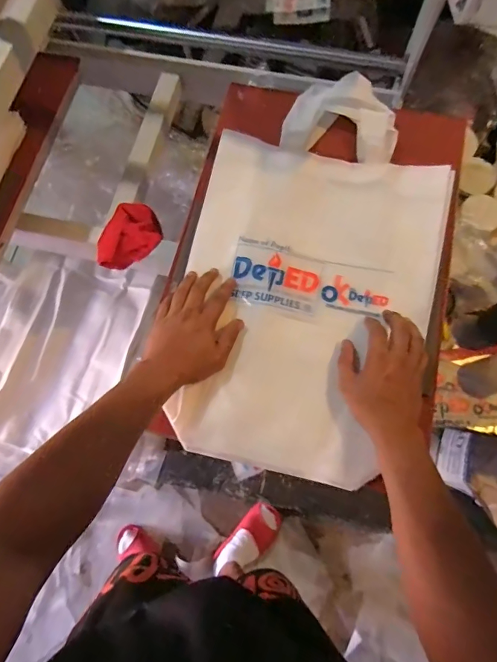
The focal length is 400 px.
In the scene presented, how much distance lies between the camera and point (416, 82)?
1.161 m

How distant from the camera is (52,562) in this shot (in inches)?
13.75

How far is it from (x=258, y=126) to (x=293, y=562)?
1.309 metres

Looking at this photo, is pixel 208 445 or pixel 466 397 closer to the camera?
pixel 208 445

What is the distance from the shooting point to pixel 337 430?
0.523 meters

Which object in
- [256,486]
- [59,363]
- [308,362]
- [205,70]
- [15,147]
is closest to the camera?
[308,362]

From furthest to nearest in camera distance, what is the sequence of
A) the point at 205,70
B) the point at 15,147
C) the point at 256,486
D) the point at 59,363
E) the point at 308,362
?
1. the point at 256,486
2. the point at 205,70
3. the point at 59,363
4. the point at 15,147
5. the point at 308,362

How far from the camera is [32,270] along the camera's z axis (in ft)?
3.332

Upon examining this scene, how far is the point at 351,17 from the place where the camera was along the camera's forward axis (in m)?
0.880

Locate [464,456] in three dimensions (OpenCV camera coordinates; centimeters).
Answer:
(59.9, 34.7, 110.9)

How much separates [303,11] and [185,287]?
701 millimetres

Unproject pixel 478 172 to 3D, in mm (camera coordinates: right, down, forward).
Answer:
(547, -379, 955)

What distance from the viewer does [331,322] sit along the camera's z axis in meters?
0.556

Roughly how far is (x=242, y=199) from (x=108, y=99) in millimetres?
825

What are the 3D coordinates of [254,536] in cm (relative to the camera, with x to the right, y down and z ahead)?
(2.1, 68.0, 132.3)

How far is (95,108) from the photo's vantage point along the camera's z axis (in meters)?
1.124

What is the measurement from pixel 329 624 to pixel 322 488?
0.406 metres

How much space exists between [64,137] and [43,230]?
15.45 inches

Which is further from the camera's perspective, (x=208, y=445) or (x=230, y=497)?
(x=230, y=497)

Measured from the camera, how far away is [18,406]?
93.4 centimetres

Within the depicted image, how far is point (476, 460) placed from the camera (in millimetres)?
1188

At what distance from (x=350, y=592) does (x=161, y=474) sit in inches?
28.00

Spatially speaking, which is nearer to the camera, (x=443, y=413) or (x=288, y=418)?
(x=288, y=418)
